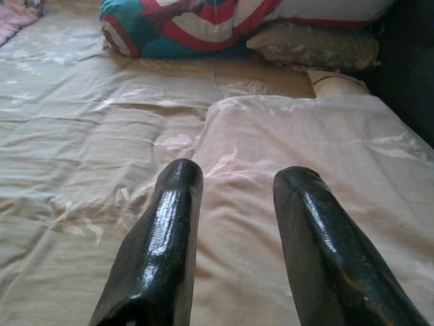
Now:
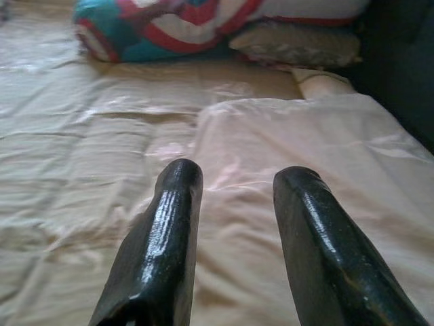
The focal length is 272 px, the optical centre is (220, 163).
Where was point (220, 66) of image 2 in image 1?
[236, 65]
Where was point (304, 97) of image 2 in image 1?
[315, 97]
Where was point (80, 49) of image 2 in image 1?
[104, 44]
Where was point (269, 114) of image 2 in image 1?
[274, 110]
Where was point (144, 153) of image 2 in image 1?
[153, 142]
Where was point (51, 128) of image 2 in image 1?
[71, 114]
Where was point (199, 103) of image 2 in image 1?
[211, 99]
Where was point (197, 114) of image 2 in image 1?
[207, 108]
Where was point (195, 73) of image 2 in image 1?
[211, 71]
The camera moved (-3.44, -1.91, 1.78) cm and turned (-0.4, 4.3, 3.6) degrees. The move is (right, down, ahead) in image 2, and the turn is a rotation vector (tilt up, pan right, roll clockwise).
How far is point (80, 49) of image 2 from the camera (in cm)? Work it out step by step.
In image 1: (104, 44)
Lens distortion: small
Without the rotation = (104, 44) rotated by (0.4, -4.3, -3.6) degrees = (71, 46)
Shift in x = 71 − 80 = -9 px, too small to triangulate
Depth ≈ 86.6 cm
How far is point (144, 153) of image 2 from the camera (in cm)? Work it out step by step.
In image 1: (153, 142)
Lens distortion: small
Without the rotation = (153, 142) rotated by (0.4, -4.3, -3.6) degrees = (130, 145)
Shift in x = 130 − 144 = -14 px
Pixels from centre = 130 − 220 = -90 px
Depth = (focal length × move right − pixels from centre × move ahead) / shift = (272 × (-3.44) − (-90) × 1.78) / (-14) = (-935.68 − (-160.2)) / (-14) = -775.48 / (-14) = 55.4 cm
